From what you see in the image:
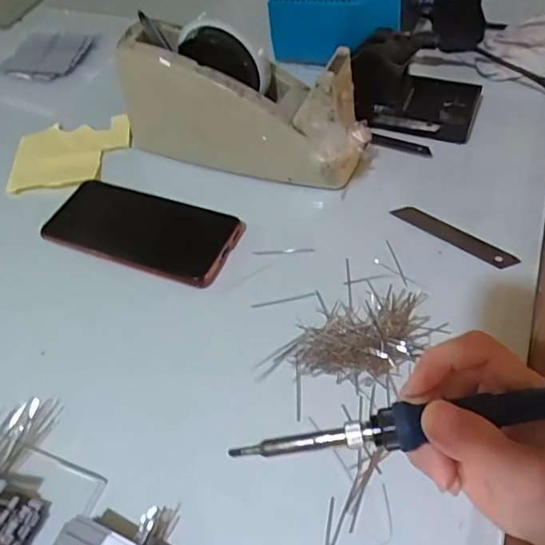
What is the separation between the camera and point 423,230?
432 millimetres

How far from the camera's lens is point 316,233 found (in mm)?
434

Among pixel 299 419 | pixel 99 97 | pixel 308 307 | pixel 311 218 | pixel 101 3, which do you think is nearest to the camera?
pixel 299 419

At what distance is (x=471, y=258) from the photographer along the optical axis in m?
0.411

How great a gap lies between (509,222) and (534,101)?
0.567 ft

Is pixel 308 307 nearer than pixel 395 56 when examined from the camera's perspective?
Yes

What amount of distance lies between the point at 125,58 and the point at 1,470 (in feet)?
1.096

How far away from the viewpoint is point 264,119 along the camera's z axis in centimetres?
45.1

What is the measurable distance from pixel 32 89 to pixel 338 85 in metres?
0.389

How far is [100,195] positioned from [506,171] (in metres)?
0.361

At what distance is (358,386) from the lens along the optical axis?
353 millimetres

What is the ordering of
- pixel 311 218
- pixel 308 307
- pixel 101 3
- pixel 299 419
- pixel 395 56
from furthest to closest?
pixel 101 3 > pixel 395 56 > pixel 311 218 > pixel 308 307 > pixel 299 419

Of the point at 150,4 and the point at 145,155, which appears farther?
the point at 150,4

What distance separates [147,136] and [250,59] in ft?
0.429

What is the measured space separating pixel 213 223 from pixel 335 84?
0.481 feet

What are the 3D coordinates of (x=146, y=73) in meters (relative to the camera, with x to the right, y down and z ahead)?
(-0.107, -0.170, 0.459)

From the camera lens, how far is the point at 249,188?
47.8 centimetres

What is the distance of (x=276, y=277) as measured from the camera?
41.9cm

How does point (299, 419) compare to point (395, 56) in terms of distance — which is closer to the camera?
point (299, 419)

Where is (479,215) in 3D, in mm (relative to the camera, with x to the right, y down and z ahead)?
(166, -46, 432)

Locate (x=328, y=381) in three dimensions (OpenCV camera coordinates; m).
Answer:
(0.037, 0.072, 0.357)

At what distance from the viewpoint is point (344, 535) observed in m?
0.299

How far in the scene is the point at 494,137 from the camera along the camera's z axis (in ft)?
1.635
